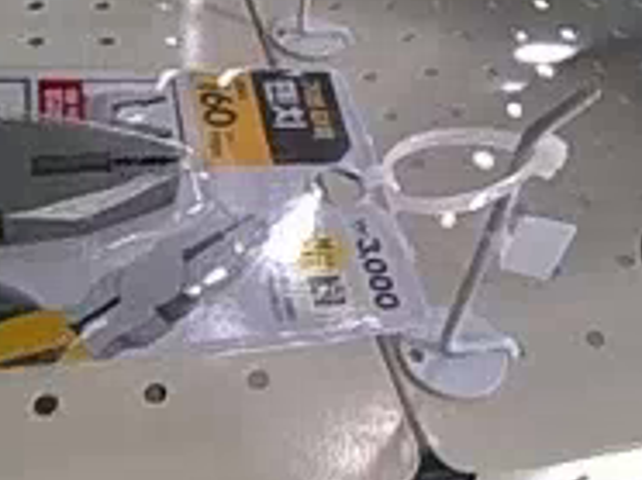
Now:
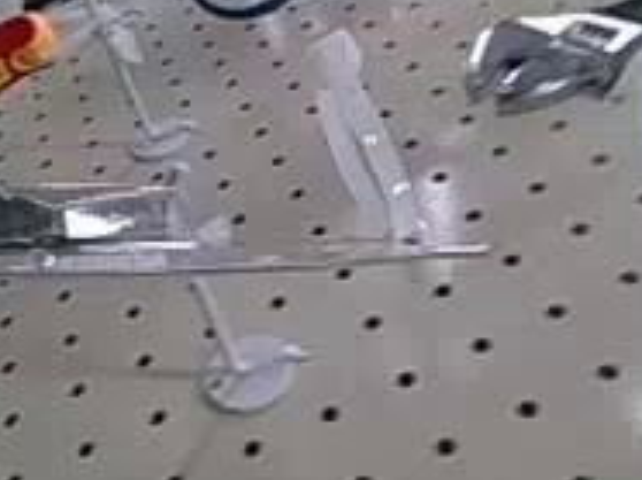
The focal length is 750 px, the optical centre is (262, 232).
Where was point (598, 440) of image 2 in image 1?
out of view
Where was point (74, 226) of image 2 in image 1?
moved
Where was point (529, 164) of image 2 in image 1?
out of view
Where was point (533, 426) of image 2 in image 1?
out of view
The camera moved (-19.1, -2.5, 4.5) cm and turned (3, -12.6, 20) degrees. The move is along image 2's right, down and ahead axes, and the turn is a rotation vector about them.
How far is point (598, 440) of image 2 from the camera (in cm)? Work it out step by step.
Same point in image 1: out of view, so can't triangulate
Depth ≈ 22.4 cm
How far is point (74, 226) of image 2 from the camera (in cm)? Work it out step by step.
Same point in image 1: it moved, so can't triangulate
Depth ≈ 10.8 cm
